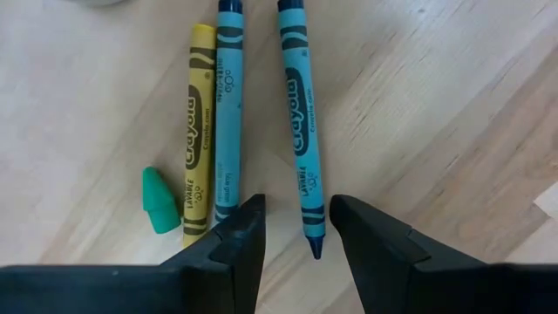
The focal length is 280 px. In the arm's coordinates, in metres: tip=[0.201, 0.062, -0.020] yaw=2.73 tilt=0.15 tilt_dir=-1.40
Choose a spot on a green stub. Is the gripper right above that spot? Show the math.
Green stub: pixel (160, 201)
Where the gripper would land: (306, 208)
Offset right in the picture ~ -0.053 m
Offset up in the picture ~ 0.005 m
Picture right, in the arm's axes = (cos(yaw), sin(yaw)) = (cos(2.73), sin(2.73)) = (-0.916, 0.400)
Picture up, in the arm's axes = (-sin(yaw), cos(yaw)) = (-0.400, -0.916)
Move = offset right * picture right + offset up * picture up = -0.053 * (-0.916, 0.400) + 0.005 * (-0.400, -0.916) = (0.047, -0.026) m
Target = tip + move = (0.201, 0.062) + (0.047, -0.026) = (0.248, 0.036) m
Distance to move = sqrt(0.047**2 + (-0.026)**2) = 0.054 m
Lined up (within 0.02 m)? 0.054 >= 0.02, so no
